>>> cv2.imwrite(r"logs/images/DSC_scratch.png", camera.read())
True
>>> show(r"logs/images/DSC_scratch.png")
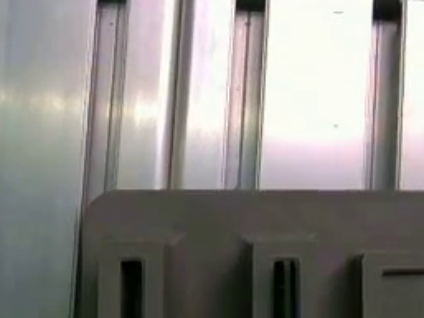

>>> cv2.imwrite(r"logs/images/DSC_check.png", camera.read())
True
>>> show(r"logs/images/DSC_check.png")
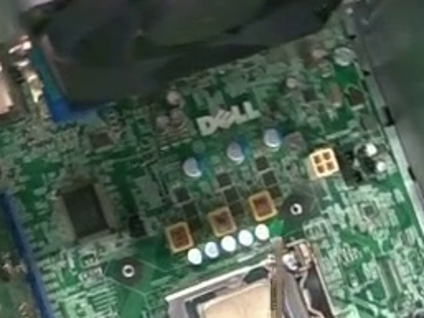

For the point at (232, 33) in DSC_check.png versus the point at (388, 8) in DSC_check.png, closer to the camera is the point at (232, 33) in DSC_check.png.
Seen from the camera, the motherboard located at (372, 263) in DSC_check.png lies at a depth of 28 centimetres.
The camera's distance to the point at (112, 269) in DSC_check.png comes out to 27 centimetres.
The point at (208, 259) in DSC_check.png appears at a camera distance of 27 centimetres.
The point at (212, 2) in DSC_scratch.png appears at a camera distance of 19 centimetres.
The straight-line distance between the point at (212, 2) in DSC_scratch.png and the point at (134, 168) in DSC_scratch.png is 5 centimetres.
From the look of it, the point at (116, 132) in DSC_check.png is 28 centimetres from the camera.
